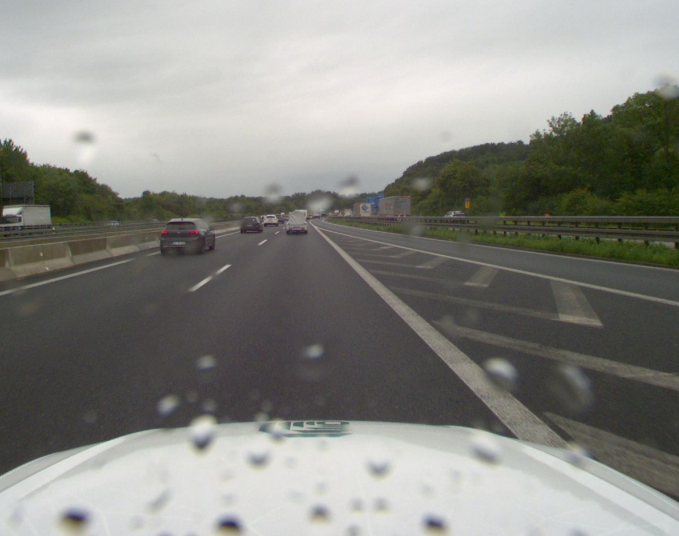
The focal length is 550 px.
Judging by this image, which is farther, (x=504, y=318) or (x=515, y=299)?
(x=515, y=299)

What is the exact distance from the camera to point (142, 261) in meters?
18.6

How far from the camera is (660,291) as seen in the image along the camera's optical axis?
1063 cm

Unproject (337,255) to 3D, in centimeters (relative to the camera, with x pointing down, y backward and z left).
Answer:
(-50, -2042, 19)

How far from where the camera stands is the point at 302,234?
43209 mm

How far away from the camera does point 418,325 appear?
7653 mm

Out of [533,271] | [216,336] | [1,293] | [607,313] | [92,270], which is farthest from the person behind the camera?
[92,270]

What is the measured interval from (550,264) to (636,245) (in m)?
5.93

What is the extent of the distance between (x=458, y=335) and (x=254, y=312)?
130 inches

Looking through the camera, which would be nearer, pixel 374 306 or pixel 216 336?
pixel 216 336

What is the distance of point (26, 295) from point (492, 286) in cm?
932

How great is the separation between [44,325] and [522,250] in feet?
61.0

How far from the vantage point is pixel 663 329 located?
7.44 meters

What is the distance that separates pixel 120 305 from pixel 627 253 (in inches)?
591

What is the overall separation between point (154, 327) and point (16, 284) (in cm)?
704

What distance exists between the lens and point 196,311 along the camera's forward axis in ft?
29.0

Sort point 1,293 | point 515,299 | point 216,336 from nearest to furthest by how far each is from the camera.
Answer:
point 216,336
point 515,299
point 1,293

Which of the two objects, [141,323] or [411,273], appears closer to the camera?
[141,323]

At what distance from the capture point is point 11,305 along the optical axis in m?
9.57

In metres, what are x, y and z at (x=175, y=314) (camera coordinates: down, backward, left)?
(0.70, -8.61, 2.62)

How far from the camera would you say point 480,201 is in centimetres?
8100

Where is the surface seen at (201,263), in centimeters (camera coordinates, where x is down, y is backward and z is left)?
(-18, -1780, 460)

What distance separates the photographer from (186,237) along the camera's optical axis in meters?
20.9
